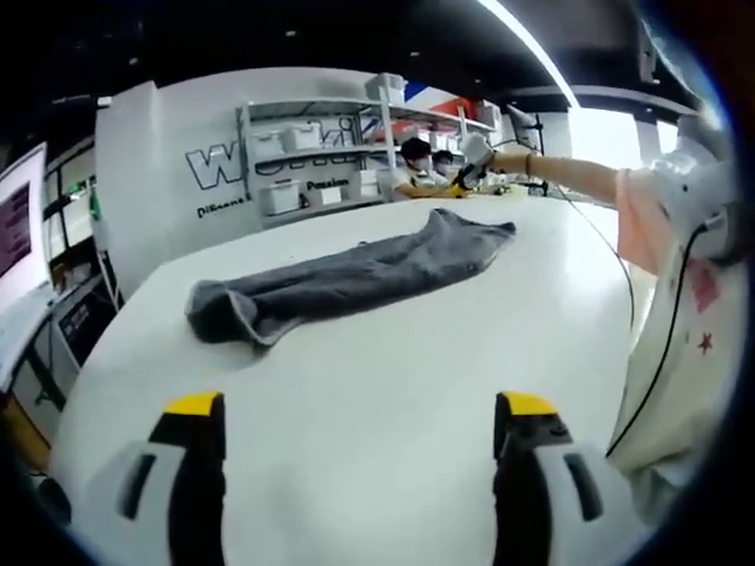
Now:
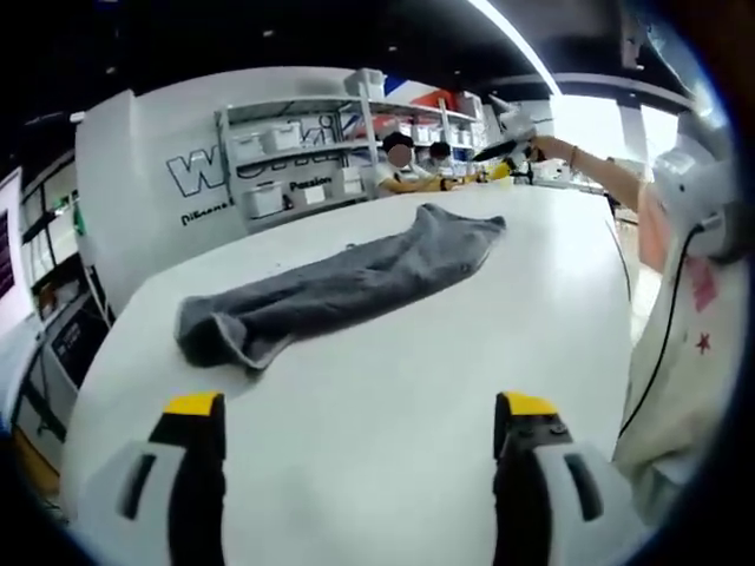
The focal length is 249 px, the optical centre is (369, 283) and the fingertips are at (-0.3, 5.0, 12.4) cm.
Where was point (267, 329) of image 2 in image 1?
[277, 309]
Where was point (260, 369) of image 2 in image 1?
[267, 345]
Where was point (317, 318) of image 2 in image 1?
[327, 303]
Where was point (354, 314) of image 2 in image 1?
[362, 302]
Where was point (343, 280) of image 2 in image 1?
[353, 270]
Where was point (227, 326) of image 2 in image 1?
[239, 303]
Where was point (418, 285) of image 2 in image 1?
[425, 280]
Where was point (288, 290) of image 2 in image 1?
[299, 278]
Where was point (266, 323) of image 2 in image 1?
[277, 304]
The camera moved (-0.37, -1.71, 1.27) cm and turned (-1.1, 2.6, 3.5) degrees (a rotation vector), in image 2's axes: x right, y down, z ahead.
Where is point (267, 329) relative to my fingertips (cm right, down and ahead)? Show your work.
In image 1: (277, 309)
Lens distortion: small
With the camera's turn undone = (277, 309) rotated by (1.1, -2.6, -3.5) degrees = (266, 311)
Shift in y = 311 - 329 = -18 px
Pixels from centre = 311 - 283 = 28 px
Depth = (focal length * move down - pixels from centre * move ahead) / shift = (249 * (-1.71) - 28 * 1.27) / (-18) = (-425.79 - 35.56) / (-18) = -461.35 / (-18) = 25.6 cm
Right of the camera ~ -11.4 cm
Down from the camera ~ 5.1 cm
Offset = (right, down, depth) - fingertips = (-11.4, 5.1, 25.6) - (-0.3, 5.0, 12.4) = (-11.1, 0.1, 13.2) cm
If I closed now, would that point be between the fingertips? no
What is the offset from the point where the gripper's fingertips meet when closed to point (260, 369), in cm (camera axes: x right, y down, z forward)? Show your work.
In image 1: (267, 345)
Lens distortion: too large to triangulate
Estimated depth ~ 22.6 cm
Right of the camera ~ -11.1 cm
Down from the camera ~ 8.8 cm
Offset = (right, down, depth) - fingertips = (-11.1, 8.8, 22.6) - (-0.3, 5.0, 12.4) = (-10.8, 3.8, 10.2) cm
If I closed now, would that point be between the fingertips? no
